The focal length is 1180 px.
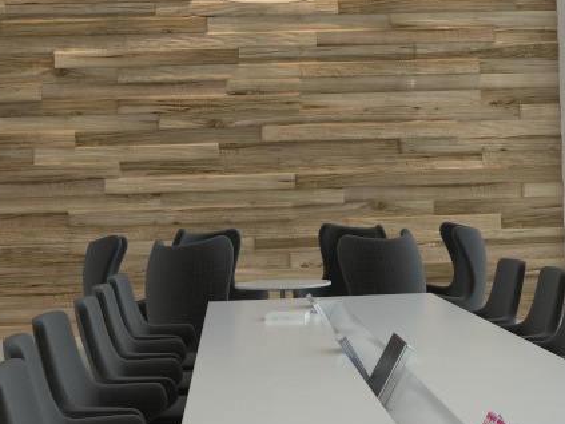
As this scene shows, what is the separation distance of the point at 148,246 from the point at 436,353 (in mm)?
7919

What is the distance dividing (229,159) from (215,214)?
602 mm

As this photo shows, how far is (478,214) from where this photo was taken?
12.7 metres

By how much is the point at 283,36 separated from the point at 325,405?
357 inches

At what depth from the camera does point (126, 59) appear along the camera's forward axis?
498 inches

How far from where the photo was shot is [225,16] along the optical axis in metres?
12.7

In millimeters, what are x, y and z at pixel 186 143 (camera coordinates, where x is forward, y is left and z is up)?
(12697, 1017, 728)

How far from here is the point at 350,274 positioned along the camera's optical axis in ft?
27.7

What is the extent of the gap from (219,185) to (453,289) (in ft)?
11.2

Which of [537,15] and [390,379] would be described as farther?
[537,15]

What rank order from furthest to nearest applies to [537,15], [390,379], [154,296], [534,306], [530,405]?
[537,15]
[154,296]
[534,306]
[390,379]
[530,405]

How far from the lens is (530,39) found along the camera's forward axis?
1271 centimetres

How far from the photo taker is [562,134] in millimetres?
12660

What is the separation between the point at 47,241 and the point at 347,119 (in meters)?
3.43

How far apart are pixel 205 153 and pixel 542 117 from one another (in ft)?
12.0

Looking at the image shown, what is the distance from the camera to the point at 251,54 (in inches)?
500

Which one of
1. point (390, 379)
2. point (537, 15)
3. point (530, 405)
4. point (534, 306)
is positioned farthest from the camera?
point (537, 15)

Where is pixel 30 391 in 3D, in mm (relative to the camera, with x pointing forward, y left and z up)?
(3674, 763, -542)

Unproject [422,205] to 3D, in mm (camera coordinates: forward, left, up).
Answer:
(12730, -1518, 73)

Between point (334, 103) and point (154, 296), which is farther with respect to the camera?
point (334, 103)

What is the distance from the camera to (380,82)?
41.6 feet

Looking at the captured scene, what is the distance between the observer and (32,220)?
1272 cm

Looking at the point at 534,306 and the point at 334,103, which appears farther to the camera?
the point at 334,103
